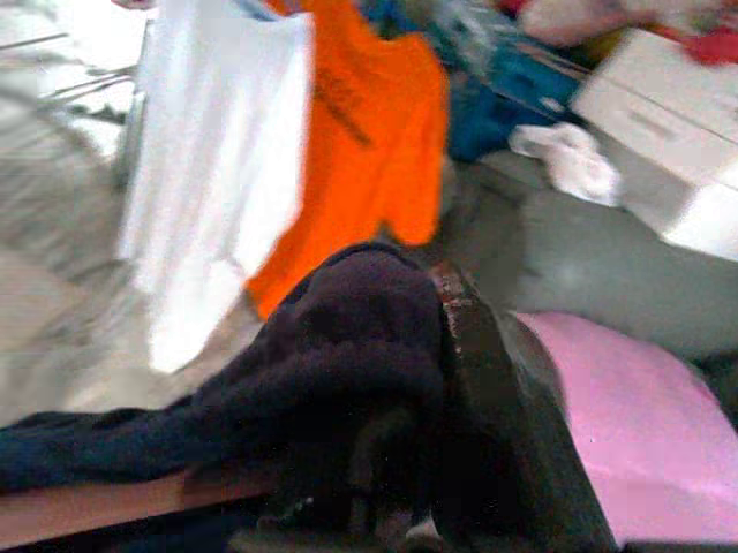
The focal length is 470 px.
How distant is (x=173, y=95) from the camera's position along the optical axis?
2.156 feet

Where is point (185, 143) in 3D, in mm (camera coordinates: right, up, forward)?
(-277, 196, 708)

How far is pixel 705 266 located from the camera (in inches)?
35.23

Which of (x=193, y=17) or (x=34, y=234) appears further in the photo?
(x=34, y=234)

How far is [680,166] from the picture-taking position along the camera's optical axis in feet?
2.583

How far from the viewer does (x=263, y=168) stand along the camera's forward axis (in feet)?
2.276

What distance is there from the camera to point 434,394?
0.202 ft

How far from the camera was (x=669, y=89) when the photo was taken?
83.9cm

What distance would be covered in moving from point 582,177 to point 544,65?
28.7cm

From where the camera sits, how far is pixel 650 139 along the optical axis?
0.839 meters

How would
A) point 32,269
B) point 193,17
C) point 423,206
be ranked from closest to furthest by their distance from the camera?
point 193,17
point 423,206
point 32,269

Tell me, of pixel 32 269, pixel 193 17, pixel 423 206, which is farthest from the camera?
pixel 32 269

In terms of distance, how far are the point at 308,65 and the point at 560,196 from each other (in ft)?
1.671

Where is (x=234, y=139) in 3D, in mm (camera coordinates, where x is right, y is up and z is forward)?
(-198, 197, 694)

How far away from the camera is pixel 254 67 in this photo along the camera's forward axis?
648mm

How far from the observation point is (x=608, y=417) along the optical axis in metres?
0.657

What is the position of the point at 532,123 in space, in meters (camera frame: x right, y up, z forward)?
(0.366, 0.333, 1.043)

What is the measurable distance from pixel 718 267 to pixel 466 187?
51.8 centimetres

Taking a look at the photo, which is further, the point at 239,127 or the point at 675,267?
the point at 675,267

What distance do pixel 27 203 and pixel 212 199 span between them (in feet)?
2.094

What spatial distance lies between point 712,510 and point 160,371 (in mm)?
923

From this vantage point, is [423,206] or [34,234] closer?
[423,206]

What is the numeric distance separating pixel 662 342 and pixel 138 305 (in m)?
1.047
